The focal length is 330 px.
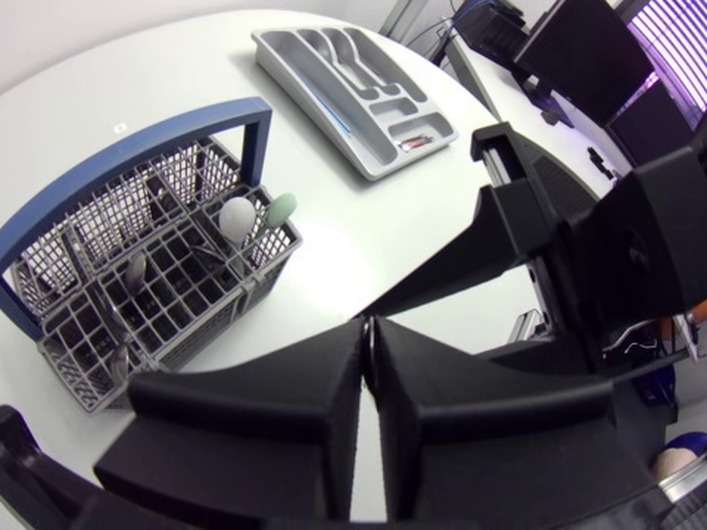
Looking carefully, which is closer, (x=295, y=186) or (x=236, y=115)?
(x=236, y=115)

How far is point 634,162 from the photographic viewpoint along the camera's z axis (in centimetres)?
114.1

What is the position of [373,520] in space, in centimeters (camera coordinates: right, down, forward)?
(1.7, 28.3, 28.9)

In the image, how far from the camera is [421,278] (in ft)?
0.428

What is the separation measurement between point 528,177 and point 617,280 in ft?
0.201

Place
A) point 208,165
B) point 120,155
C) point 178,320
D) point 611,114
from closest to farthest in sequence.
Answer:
point 120,155 < point 178,320 < point 208,165 < point 611,114

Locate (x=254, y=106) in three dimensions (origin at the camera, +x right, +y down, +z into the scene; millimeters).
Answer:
(-63, -97, 185)

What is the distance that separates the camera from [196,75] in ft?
1.476

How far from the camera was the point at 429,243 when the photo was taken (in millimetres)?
491

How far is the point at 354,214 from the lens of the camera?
45.8 cm

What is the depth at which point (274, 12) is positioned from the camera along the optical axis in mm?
632

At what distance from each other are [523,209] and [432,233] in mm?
389

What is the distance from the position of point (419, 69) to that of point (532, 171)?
782mm

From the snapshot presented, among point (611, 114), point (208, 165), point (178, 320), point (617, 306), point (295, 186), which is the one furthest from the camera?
point (611, 114)

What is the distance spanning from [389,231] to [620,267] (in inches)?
15.06

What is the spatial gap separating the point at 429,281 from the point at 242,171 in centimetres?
19.5

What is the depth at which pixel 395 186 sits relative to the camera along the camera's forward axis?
0.515 m

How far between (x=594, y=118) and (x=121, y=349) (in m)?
1.701

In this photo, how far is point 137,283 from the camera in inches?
7.24

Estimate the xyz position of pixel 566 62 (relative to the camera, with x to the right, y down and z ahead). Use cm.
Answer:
(78.5, -73.9, 88.1)

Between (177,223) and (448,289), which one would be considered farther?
(177,223)

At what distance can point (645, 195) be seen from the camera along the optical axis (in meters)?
0.064
